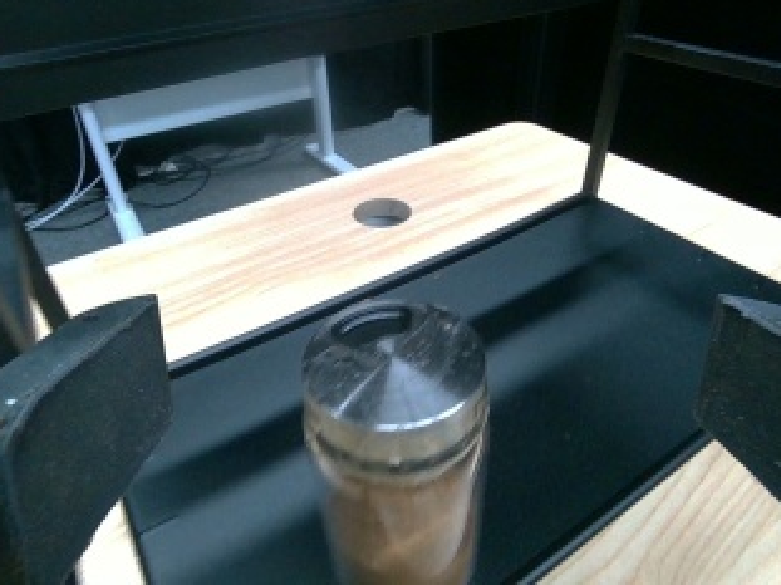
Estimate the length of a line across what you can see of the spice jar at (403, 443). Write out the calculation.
Actual size ≈ 5.0 cm
Opposite edges: (307, 443), (485, 443)
Size in pixels = 485 - 307 = 178 px
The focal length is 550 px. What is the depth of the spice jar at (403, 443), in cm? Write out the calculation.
Distance = focal length × actual size / size in pixels = 550 × 5.0 / 178 = 15.4 cm
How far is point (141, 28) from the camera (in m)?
0.207
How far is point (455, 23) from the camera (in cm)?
26.7
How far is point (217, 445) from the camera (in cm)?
24.8
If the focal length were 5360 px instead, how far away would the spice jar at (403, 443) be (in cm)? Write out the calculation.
Distance = focal length × actual size / size in pixels = 5360 × 5.0 / 178 = 150.6 cm
